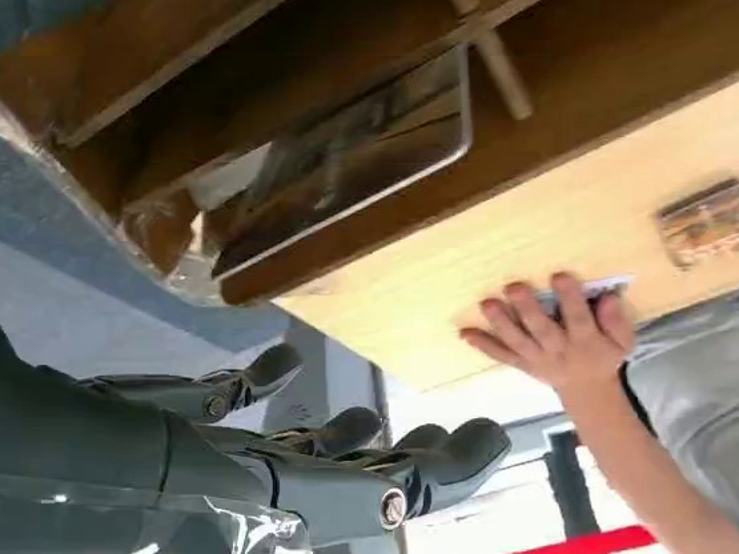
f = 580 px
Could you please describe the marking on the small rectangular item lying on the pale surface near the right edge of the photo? A printed, multicoloured picture
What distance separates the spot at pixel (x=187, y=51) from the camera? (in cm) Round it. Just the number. 13
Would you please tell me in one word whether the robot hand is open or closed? Open
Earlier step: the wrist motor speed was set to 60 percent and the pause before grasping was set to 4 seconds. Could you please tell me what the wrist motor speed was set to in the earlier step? 60 percent
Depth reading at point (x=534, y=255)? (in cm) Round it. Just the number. 43
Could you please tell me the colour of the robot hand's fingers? Dark grey
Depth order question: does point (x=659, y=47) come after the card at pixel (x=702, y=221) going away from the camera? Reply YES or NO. NO
